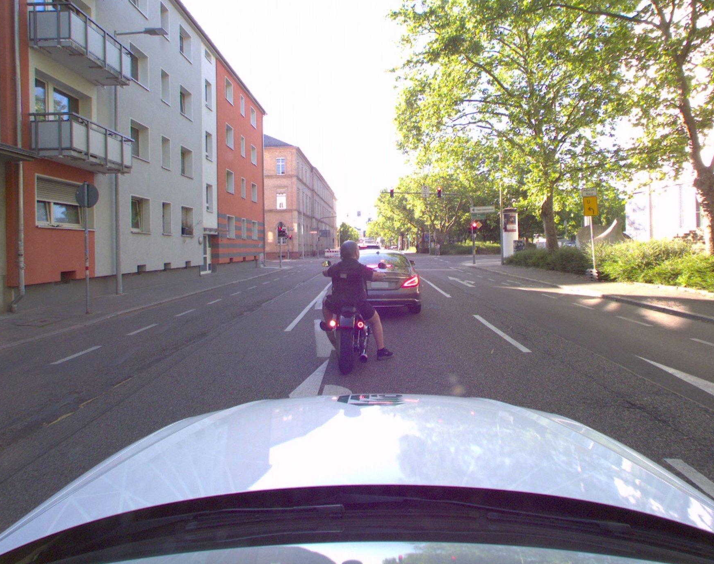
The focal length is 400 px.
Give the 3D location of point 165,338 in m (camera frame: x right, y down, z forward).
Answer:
(-3.43, 0.97, 7.34)

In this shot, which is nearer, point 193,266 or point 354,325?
point 354,325

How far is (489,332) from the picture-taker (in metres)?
6.96

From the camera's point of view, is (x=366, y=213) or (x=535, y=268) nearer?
(x=535, y=268)

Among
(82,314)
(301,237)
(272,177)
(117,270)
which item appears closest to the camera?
(82,314)

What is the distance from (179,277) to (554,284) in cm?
1576

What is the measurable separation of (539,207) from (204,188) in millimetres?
17715

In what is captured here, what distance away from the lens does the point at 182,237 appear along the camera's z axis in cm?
1805

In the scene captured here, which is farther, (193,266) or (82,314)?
(193,266)

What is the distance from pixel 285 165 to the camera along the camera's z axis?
4784cm

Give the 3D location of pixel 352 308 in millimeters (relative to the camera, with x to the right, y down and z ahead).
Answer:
(-58, 301, 4887)

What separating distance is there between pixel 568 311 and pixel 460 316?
2.65 meters

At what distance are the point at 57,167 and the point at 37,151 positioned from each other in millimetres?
957

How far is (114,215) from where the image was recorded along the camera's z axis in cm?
1326

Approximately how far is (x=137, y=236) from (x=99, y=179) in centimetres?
265

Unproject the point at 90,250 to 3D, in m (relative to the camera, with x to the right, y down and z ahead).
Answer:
(-8.11, -0.97, 12.24)

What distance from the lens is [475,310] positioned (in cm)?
925

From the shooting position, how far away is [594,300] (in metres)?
10.9

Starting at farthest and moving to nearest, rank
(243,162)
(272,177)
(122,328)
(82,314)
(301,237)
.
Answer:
(301,237)
(272,177)
(243,162)
(82,314)
(122,328)

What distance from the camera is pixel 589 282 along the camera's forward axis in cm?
1451

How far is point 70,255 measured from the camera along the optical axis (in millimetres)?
11431

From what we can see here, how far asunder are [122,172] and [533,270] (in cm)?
1839

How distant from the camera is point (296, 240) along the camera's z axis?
48445 millimetres
